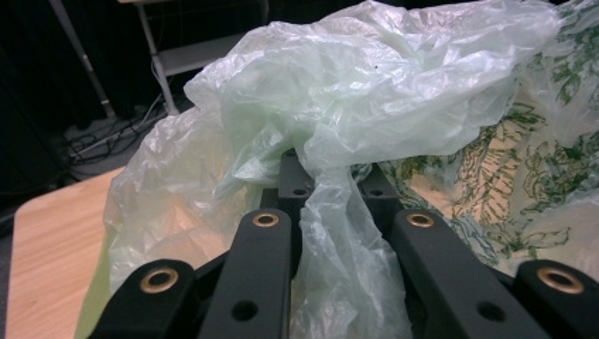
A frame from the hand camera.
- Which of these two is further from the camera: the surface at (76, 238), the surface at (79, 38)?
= surface at (79, 38)
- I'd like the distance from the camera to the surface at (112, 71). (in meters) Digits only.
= 1.80
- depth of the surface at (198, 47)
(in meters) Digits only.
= 1.91
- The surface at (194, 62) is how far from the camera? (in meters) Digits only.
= 1.88
